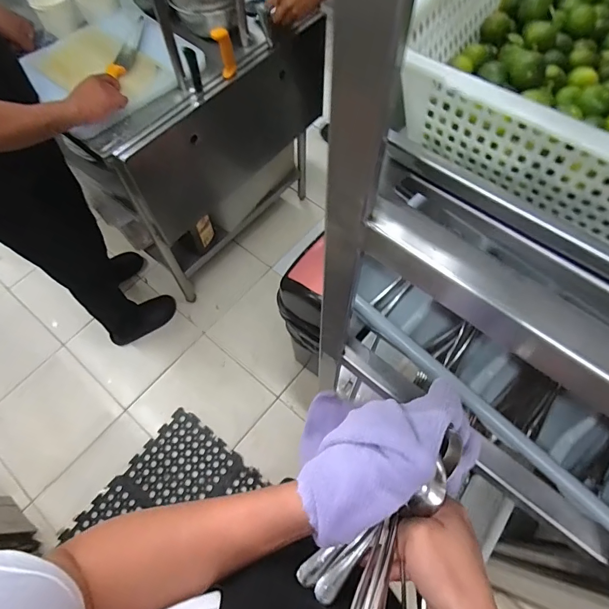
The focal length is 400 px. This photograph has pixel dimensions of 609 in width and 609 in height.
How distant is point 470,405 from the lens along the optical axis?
490 millimetres

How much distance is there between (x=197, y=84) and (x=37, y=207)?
0.512 meters

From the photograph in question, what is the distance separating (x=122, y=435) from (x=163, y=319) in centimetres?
46.3

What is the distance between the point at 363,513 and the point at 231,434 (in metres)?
1.169

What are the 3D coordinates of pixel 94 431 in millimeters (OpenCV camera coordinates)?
(-771, 467, 1470)

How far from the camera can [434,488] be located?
0.381 meters

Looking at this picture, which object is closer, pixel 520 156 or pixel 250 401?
pixel 520 156

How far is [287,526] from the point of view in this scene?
0.361m

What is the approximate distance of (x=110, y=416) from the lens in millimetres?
1484

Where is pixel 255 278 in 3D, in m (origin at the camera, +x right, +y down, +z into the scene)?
(-0.209, -0.110, 1.713)

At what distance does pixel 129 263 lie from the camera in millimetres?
1694

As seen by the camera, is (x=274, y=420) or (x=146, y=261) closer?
(x=274, y=420)

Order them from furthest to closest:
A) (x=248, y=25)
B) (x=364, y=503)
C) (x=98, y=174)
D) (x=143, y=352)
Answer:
(x=143, y=352), (x=98, y=174), (x=248, y=25), (x=364, y=503)

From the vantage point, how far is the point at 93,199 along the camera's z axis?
1.453m

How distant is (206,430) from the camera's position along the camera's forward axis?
4.749 feet

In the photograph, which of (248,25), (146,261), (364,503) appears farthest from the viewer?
(146,261)

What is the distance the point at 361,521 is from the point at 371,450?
6.0 cm

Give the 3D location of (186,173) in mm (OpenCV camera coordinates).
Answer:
(-327, -362, 1107)

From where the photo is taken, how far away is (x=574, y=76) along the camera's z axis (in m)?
0.336

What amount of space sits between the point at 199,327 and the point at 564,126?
1.531 meters

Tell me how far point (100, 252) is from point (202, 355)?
0.524m

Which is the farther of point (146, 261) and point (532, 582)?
point (146, 261)

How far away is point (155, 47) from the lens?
1.091 metres
